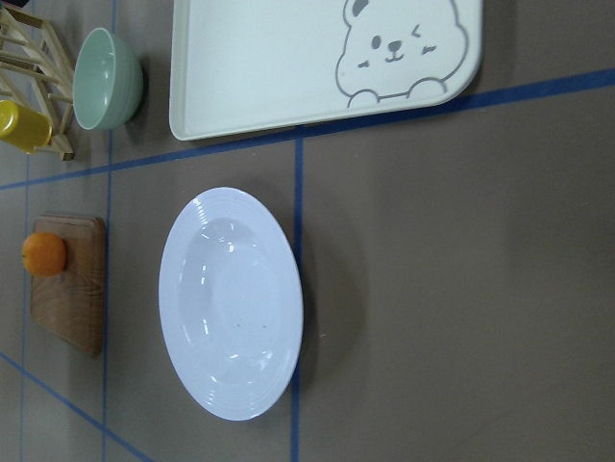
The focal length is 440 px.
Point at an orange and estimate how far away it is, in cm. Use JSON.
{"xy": [43, 250], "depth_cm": 73.0}
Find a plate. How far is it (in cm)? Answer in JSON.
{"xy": [229, 284], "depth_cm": 46.5}
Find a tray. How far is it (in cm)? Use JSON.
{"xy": [261, 64], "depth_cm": 44.4}
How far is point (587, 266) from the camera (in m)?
0.255
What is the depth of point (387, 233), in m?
0.346
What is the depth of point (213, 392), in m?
0.442
